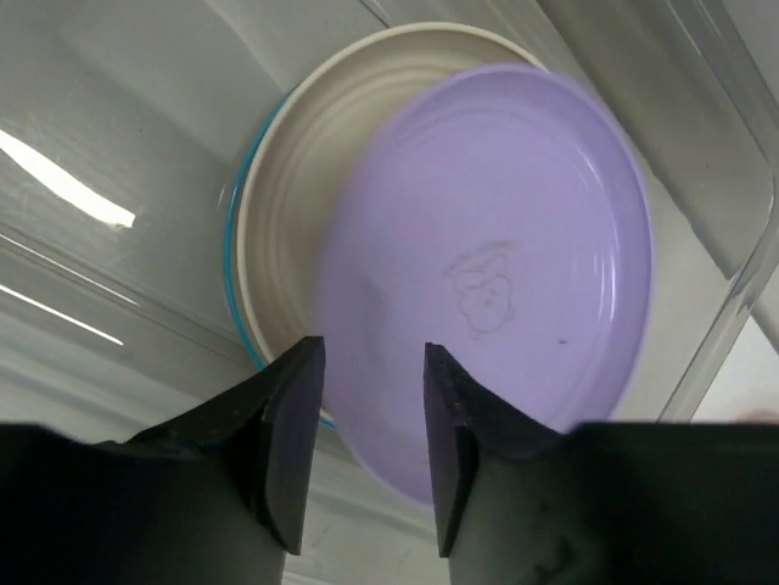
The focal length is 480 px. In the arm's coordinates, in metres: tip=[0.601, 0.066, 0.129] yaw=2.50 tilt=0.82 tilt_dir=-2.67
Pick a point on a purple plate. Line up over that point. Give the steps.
Purple plate: pixel (491, 234)
Going straight down, the gripper lands at: (339, 330)
Error right in the picture ≈ 0.067 m
Error up in the picture ≈ 0.034 m
Picture right, in the arm's axes = (cos(yaw), sin(yaw)) = (cos(2.50), sin(2.50)) = (-0.801, 0.598)
Picture up, in the arm's axes = (-sin(yaw), cos(yaw)) = (-0.598, -0.801)
Move = error right × picture right + error up × picture up = 0.067 × (-0.801, 0.598) + 0.034 × (-0.598, -0.801) = (-0.074, 0.013) m
Target = tip + move = (0.601, 0.066) + (-0.074, 0.013) = (0.527, 0.079) m
Length of the move = √((-0.074)² + 0.013²) = 0.075 m
Lined up already (within 0.02 m)? 0.075 ≥ 0.02, so no
